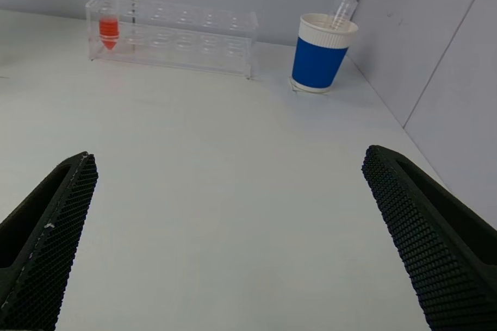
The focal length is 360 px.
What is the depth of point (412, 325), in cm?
23.5
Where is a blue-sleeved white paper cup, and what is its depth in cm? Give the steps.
Location: (324, 43)
Edge pixels: (318, 92), (328, 28)
Size in pixels = √((328 - 318)² + (92 - 28)²) = 65 px
Actual size ≈ 8.6 cm
Distance from the camera = focal length · actual size / size in pixels = 360 · 8.6 / 65 = 47.6 cm
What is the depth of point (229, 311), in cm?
22.9
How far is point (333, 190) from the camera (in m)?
0.338
